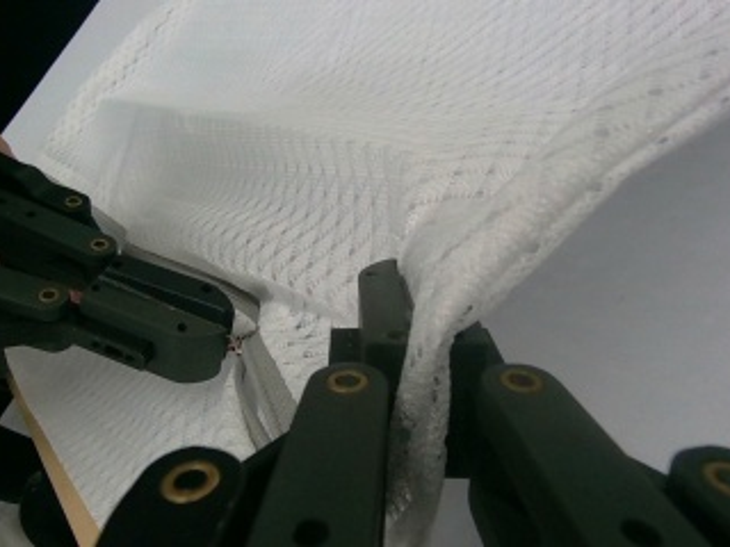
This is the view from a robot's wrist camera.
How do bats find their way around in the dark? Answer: Many bats make high-pitched calls and listen for the echoes, which is called echolocation.
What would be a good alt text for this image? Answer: Two dark robot grippers handle a piece of white mesh fabric on a pale surface.
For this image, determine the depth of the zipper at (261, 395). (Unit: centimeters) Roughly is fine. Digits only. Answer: 16
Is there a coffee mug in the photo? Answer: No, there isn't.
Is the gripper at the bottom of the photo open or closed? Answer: Closed on some fabric.
